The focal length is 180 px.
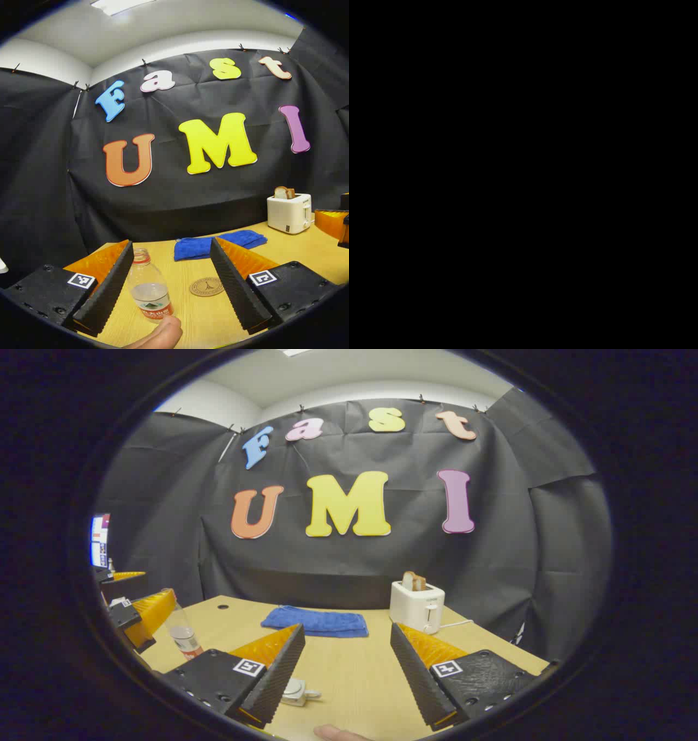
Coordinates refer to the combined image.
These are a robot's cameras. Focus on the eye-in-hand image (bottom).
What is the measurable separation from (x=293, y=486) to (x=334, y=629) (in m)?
0.696

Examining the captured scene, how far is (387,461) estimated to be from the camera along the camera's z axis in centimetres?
67.0

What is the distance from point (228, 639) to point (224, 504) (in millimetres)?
808

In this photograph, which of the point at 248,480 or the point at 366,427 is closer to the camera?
the point at 366,427

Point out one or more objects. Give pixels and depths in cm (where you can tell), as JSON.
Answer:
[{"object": "cloth", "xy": [316, 621], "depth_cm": 53.5}, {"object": "bottle", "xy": [182, 631]}]

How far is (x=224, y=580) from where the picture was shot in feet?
2.489

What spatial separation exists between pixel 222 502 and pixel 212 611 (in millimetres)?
687

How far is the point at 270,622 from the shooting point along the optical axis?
496 mm

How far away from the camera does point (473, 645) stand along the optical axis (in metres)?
0.328

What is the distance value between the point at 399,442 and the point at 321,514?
1.792ft

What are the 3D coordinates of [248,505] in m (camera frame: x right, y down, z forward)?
(-0.529, -0.251, 0.756)

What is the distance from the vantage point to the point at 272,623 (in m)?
0.492

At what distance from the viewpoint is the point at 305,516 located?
70.9 centimetres

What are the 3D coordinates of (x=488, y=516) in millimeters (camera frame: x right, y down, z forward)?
(567, -154, 545)

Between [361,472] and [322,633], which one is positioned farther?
[361,472]

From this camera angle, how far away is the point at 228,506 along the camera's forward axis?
2.522 feet

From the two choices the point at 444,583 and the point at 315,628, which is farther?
the point at 444,583

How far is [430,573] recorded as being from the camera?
2.076 ft
